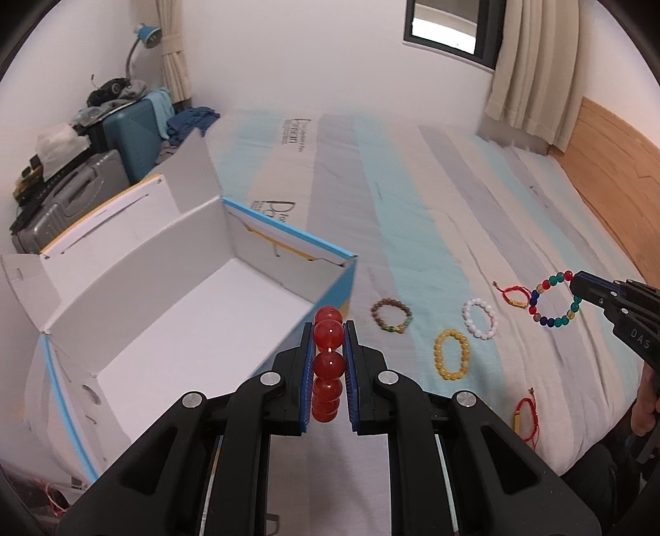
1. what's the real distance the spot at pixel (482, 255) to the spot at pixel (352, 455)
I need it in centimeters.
Around 46.0 cm.
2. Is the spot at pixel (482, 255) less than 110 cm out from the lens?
Yes.
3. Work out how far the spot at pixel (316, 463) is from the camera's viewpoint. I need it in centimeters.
Around 21.4 cm.
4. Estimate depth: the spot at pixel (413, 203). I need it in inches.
Around 23.4 in.
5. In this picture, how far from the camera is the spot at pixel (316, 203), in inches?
Around 22.1 in.
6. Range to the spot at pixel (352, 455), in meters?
Around 0.224 m.
